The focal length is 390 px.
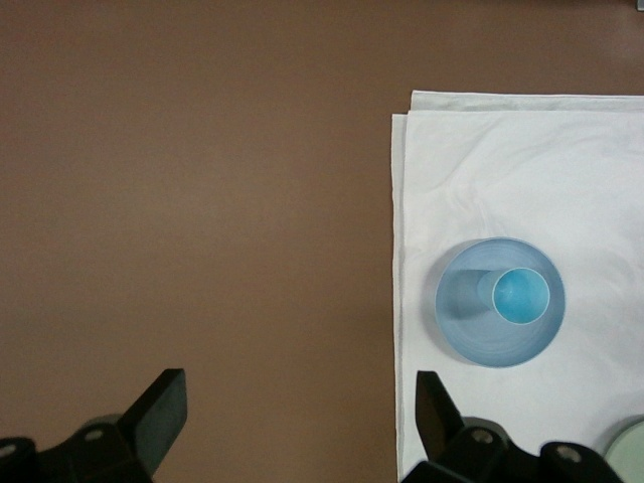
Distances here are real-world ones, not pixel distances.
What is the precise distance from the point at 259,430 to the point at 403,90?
580mm

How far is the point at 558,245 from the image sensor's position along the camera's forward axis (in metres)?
0.60

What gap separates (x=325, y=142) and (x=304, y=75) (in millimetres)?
107

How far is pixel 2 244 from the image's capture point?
613mm

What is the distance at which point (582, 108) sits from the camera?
593 mm

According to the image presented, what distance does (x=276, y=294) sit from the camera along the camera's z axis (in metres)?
0.61

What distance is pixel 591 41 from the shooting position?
0.59 meters

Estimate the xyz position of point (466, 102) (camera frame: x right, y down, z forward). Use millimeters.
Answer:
(217, -220, 595)

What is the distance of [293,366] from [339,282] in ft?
0.50

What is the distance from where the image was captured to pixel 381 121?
23.56 inches

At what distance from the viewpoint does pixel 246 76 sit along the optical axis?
598 mm

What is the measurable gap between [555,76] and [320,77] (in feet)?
1.18

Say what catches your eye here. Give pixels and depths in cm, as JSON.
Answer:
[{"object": "blue cup", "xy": [520, 296], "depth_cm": 55.9}, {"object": "blue plate", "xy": [472, 332], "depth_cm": 59.9}]

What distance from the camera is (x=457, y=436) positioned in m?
0.11

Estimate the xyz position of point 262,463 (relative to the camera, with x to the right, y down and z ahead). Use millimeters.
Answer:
(-101, 349, 622)
